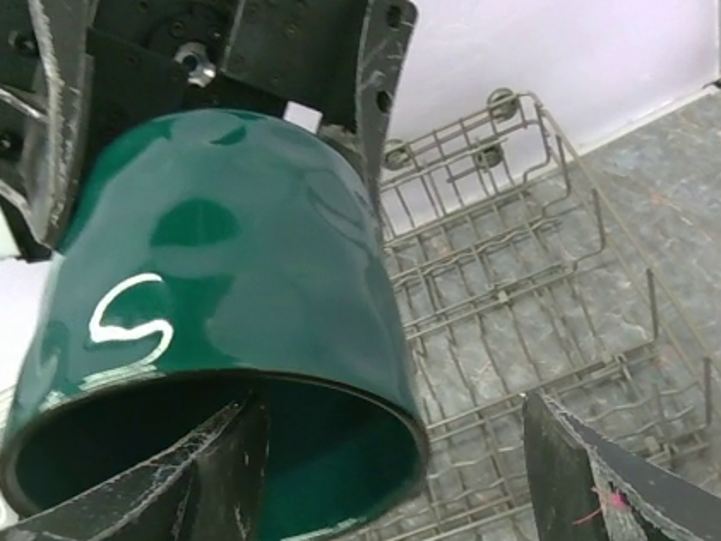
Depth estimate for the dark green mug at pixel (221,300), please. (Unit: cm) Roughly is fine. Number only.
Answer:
12
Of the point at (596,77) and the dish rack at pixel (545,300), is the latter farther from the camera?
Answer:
no
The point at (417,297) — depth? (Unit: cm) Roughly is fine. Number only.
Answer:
66
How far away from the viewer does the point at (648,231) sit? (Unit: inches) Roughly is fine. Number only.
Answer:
24
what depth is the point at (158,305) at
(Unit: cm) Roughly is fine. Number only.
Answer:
12
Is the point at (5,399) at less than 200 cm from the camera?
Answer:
yes
